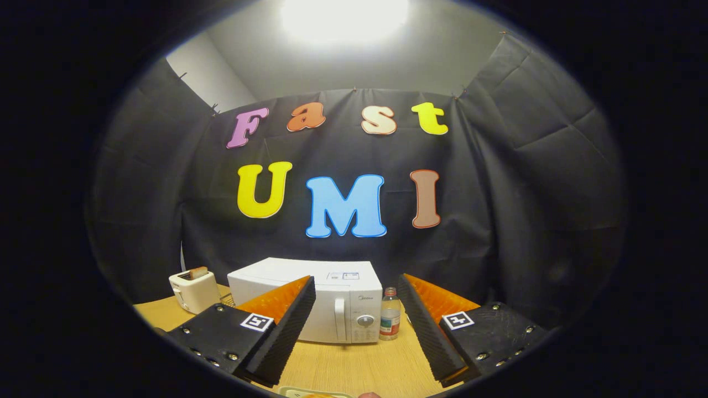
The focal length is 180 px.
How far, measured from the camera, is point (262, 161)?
80.1 centimetres

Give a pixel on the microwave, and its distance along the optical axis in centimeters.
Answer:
(324,313), 32.6 centimeters

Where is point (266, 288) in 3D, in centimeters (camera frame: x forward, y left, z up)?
(32.8, 20.7, -21.1)

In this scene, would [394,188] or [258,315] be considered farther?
[394,188]

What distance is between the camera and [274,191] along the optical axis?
76.6 centimetres

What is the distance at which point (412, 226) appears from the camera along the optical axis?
0.741 meters

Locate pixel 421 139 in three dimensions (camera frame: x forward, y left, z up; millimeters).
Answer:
(805, -305, 377)

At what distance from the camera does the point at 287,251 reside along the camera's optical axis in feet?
2.382

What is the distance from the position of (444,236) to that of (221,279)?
1121 mm

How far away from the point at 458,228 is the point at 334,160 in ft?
2.158

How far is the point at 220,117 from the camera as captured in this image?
0.833 m

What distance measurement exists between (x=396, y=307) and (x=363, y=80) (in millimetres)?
2489

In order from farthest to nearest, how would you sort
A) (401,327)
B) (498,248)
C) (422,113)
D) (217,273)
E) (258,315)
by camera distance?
(422,113) → (217,273) → (498,248) → (401,327) → (258,315)

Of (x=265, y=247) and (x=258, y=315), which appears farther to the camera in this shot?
(x=265, y=247)

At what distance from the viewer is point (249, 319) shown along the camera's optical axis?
0.061 m

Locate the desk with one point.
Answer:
[343, 365]

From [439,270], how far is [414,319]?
2.385ft

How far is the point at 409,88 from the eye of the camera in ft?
5.659

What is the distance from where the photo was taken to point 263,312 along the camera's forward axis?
3.07 inches
